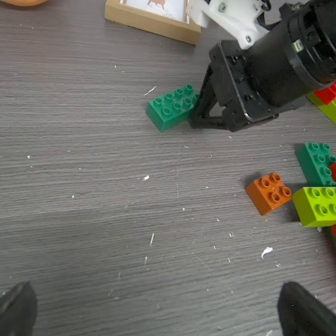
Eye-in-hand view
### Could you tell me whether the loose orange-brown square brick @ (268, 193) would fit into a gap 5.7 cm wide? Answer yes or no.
Yes.

